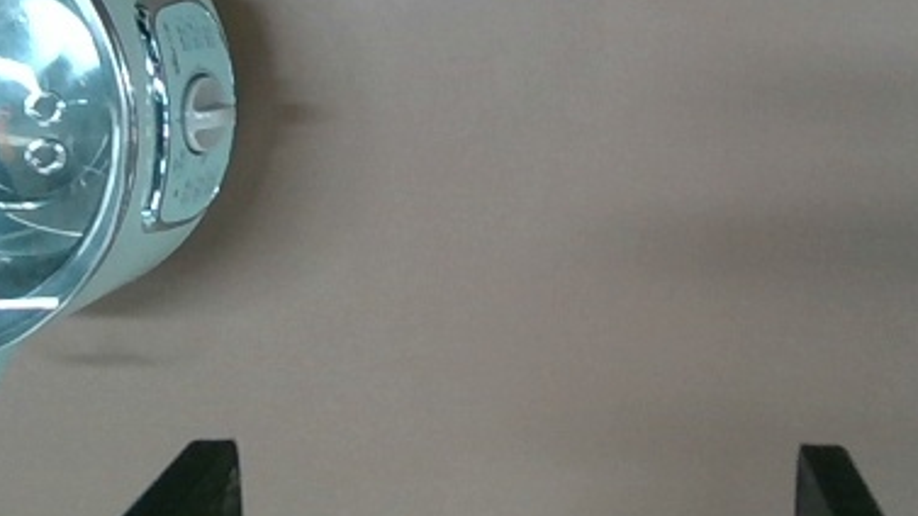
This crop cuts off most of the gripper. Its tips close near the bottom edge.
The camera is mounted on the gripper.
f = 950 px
The approach-axis offset between the TCP and the pot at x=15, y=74 is 34 centimetres.
Lining the jaws up with the pot requires a translation of 29 centimetres to the left and 7 centimetres up.
